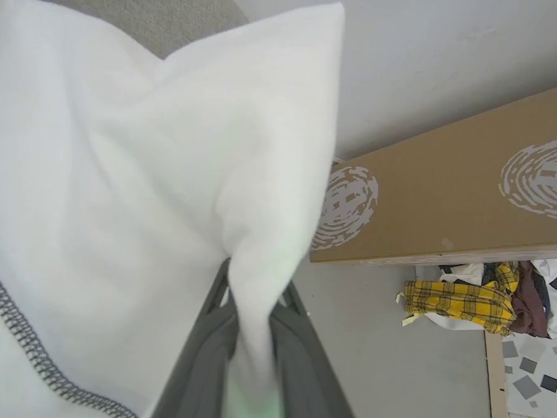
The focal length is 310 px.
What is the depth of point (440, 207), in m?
0.58
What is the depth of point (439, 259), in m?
0.68
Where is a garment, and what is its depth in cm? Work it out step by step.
Position in the image: (477, 304)
Edge pixels: (404, 287), (510, 298)
Span in the image = sqrt((510 - 404)^2 + (298 - 287)^2) = 107 px
Real span ≈ 29.4 cm
Depth = focal length * real span / span in the image = 310 * 29.4 / 107 = 85.2 cm
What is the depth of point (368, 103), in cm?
61.0
